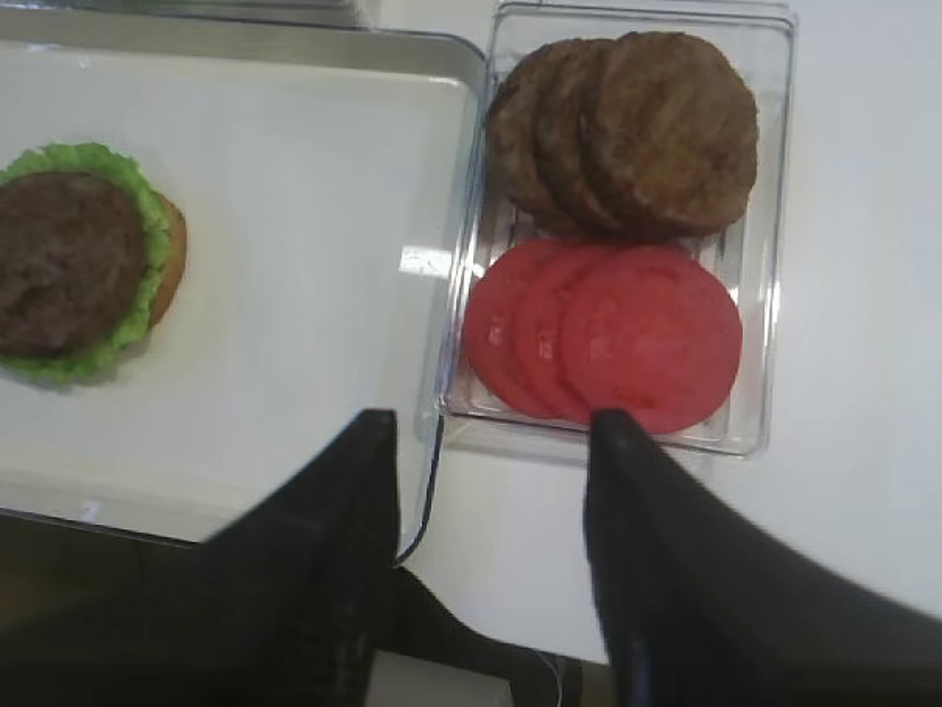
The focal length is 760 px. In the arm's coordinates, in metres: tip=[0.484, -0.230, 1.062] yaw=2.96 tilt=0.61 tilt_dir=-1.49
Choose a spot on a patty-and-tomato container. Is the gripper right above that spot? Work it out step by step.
Patty-and-tomato container: at (771, 240)
Where the gripper would land: (579, 485)
Offset right in the image ~ 0.089 m
Offset up in the image ~ 0.111 m
Image right, in the arm's axes = (cos(yaw), sin(yaw)) = (cos(2.96), sin(2.96)) = (-0.984, 0.181)
Image up, in the arm's axes = (-sin(yaw), cos(yaw)) = (-0.181, -0.984)
Move = offset right * image right + offset up * image up = 0.089 * (-0.984, 0.181) + 0.111 * (-0.181, -0.984) = (-0.108, -0.093) m
Target = tip + move = (0.484, -0.230) + (-0.108, -0.093) = (0.376, -0.323) m
Length of the move = sqrt((-0.108)**2 + (-0.093)**2) = 0.143 m
Lined up (within 0.02 m)? 0.143 >= 0.02, so no
